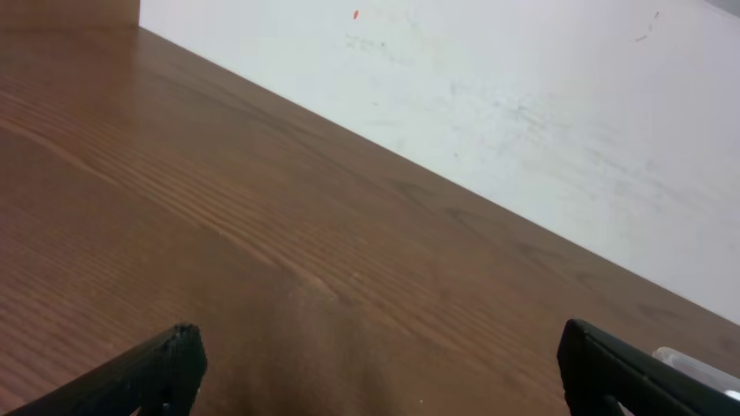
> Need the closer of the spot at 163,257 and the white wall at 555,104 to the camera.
The spot at 163,257.
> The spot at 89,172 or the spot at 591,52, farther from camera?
The spot at 591,52.
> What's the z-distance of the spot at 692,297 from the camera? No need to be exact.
~611 mm.
